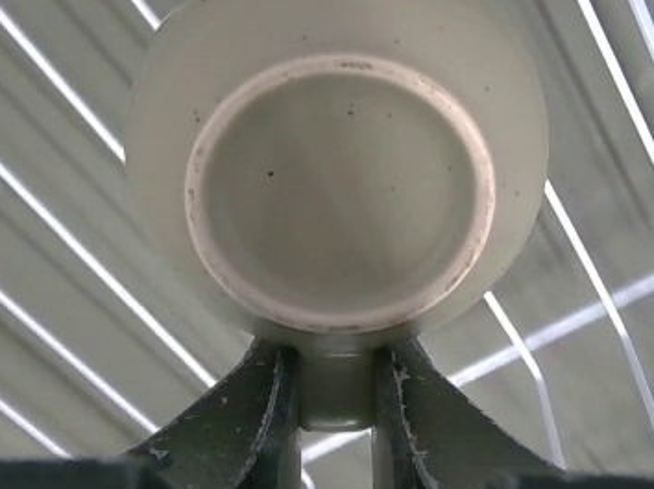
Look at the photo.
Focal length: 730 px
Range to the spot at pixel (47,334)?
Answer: ~245 millimeters
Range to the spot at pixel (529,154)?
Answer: ~106 millimeters
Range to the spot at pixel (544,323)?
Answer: ~257 millimeters
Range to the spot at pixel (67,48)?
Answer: ~194 millimeters
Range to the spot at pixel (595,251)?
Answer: ~241 millimeters
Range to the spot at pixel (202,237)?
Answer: ~103 millimeters
